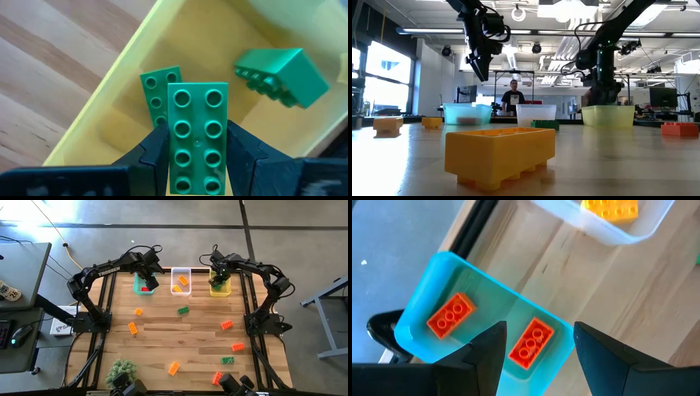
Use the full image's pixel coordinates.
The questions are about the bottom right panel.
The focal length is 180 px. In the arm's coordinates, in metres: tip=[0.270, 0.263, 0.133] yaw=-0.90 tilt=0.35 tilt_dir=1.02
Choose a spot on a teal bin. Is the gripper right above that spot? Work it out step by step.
Teal bin: at (423, 311)
Going straight down, the gripper lands at: (547, 311)
Gap right in the picture: about -0.167 m
Gap up in the picture: about 0.002 m
Picture right, in the arm's axes = (cos(yaw), sin(yaw)) = (cos(-0.90), sin(-0.90)) = (0.622, -0.783)
Picture up, in the arm's axes = (-sin(yaw), cos(yaw)) = (0.783, 0.622)
Move = gap right * picture right + gap up * picture up = -0.167 * (0.622, -0.783) + 0.002 * (0.783, 0.622) = (-0.102, 0.132) m
New position = tip + move = (0.270, 0.263) + (-0.102, 0.132) = (0.168, 0.395) m
Length of the move = sqrt((-0.102)^2 + 0.132^2) = 0.167 m
Lined up (within 0.02 m)? 0.167 >= 0.02, so no
